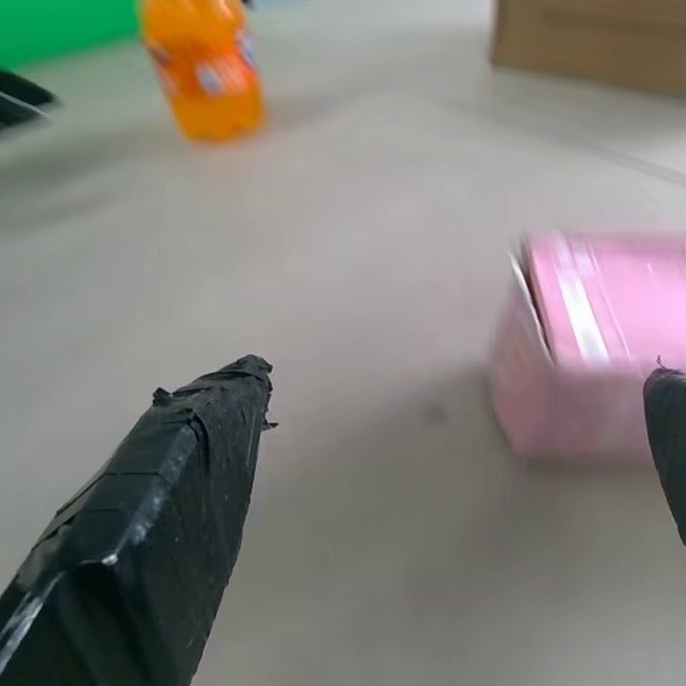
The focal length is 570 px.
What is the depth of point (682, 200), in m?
0.27
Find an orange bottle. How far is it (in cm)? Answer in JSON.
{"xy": [197, 42], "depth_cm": 32.3}
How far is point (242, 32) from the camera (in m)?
0.34
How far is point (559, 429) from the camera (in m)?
0.15
